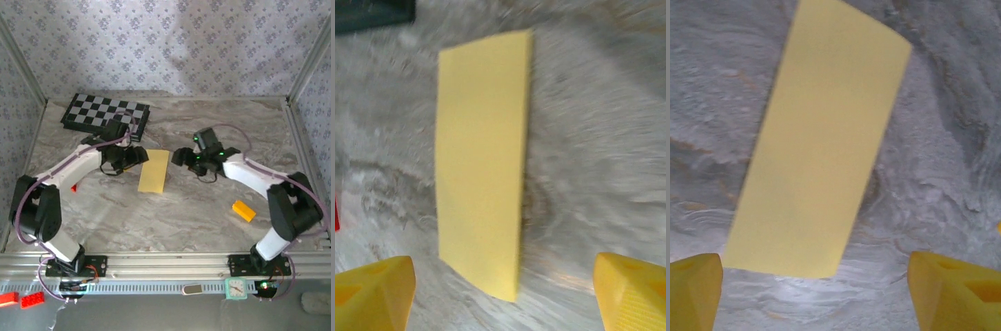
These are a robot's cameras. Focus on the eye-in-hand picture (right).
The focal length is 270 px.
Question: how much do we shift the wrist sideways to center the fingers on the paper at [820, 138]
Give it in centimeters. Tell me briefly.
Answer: Approximately 0.5 centimetres right.

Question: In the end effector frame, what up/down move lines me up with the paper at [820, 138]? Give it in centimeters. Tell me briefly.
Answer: Moving 0.4 centimetres up aligns it.

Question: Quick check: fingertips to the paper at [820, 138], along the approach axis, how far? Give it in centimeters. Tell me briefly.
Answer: Around 11.9 centimetres forward.

